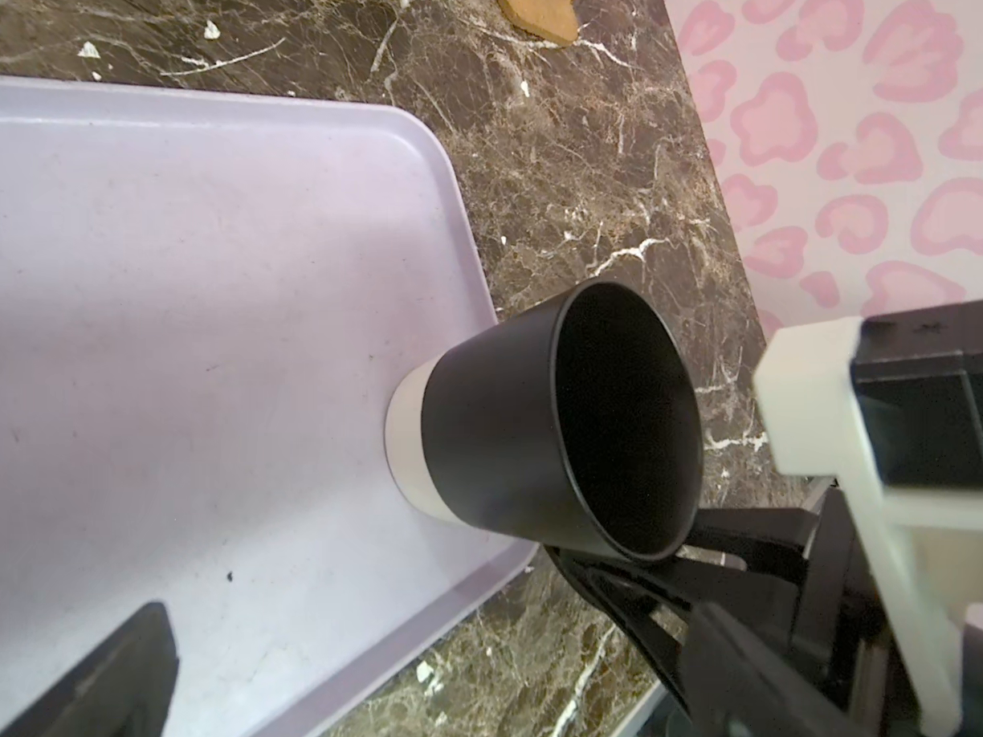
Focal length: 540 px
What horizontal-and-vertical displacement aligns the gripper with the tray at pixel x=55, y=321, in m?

left: 0.116; up: 0.011

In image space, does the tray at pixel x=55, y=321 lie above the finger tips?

yes

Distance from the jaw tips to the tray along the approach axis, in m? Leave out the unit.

0.095

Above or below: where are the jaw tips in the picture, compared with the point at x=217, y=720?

above

